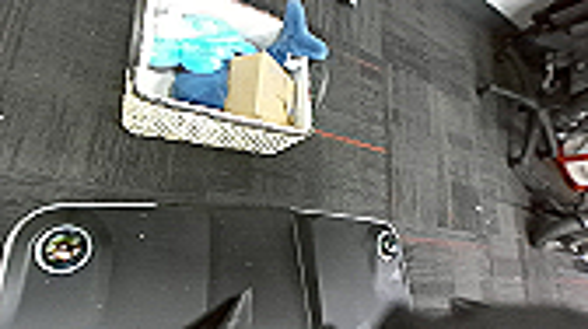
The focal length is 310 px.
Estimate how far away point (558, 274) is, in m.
1.673
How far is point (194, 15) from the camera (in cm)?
69.9
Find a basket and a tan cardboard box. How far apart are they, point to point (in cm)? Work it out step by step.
Basket: at (211, 85), depth ≈ 64.7 cm
Tan cardboard box: at (260, 85), depth ≈ 63.9 cm
Difference in the image plane ≈ 10.2 cm
Depth difference = 64.7 - 63.9 = 0.8 cm
Straight-line distance = √(difference in the image plane² + depth difference²) = √(10.2² + 0.8²) = 10.2 cm
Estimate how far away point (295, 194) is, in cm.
89.1
